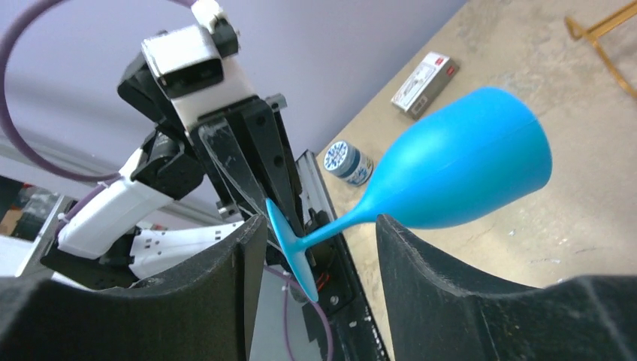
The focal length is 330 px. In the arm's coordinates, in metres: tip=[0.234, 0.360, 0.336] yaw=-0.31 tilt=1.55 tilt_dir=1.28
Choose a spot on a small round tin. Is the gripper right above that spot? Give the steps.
Small round tin: at (348, 163)
Where the gripper would land: (541, 332)
Gap right in the picture ≈ -0.187 m
Gap up in the picture ≈ 0.299 m
Picture right, in the arm's axes = (cos(yaw), sin(yaw)) = (cos(-0.31), sin(-0.31)) = (0.952, -0.305)
Picture up, in the arm's axes = (-sin(yaw), cos(yaw)) = (0.305, 0.952)
Move = gap right × picture right + gap up × picture up = -0.187 × (0.952, -0.305) + 0.299 × (0.305, 0.952) = (-0.087, 0.342) m
Target = tip + move = (0.234, 0.360) + (-0.087, 0.342) = (0.147, 0.702) m
Distance to move = √((-0.087)² + 0.342²) = 0.353 m
Lined up (within 0.02 m)? 0.353 ≥ 0.02, so no
